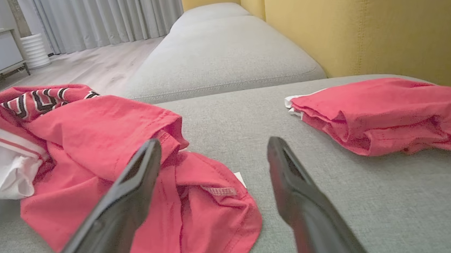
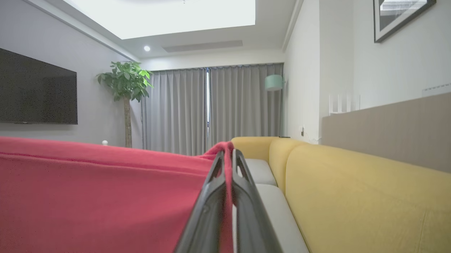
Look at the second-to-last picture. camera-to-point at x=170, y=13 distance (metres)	3.466
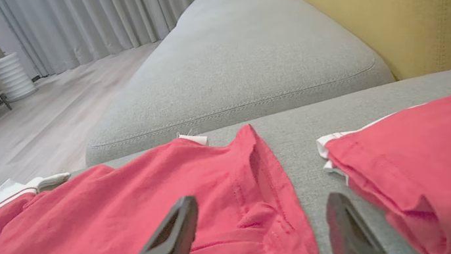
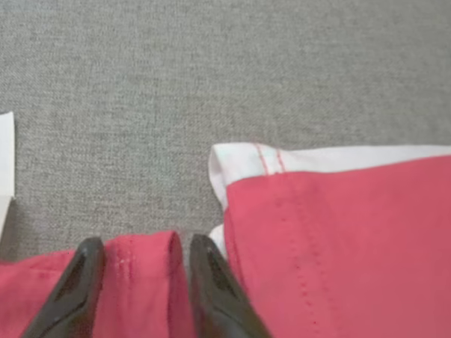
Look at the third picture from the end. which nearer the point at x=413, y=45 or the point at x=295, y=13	point at x=413, y=45
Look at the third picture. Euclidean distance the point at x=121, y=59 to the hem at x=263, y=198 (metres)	3.317
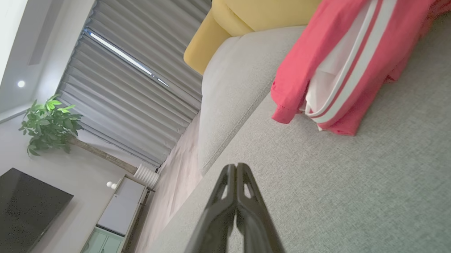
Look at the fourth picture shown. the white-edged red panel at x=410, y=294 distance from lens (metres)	0.084
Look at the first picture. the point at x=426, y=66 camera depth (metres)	0.590
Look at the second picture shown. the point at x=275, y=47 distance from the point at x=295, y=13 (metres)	1.083
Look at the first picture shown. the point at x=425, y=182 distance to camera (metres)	0.237
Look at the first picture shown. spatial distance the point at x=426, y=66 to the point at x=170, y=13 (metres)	3.391
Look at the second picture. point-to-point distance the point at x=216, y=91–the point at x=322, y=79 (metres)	2.365
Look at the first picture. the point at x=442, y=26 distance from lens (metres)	0.549
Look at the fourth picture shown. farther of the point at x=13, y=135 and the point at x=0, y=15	point at x=0, y=15
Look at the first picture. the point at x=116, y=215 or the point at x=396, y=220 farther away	point at x=396, y=220
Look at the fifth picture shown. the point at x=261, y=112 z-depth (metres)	0.405
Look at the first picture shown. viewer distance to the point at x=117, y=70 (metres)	2.277
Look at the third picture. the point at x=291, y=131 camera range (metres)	0.304
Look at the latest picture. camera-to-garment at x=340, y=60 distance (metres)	0.188
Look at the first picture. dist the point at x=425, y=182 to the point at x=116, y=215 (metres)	0.264
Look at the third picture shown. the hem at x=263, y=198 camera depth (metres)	0.209
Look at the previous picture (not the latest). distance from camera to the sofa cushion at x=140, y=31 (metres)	0.151
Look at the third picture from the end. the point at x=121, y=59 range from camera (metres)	3.301
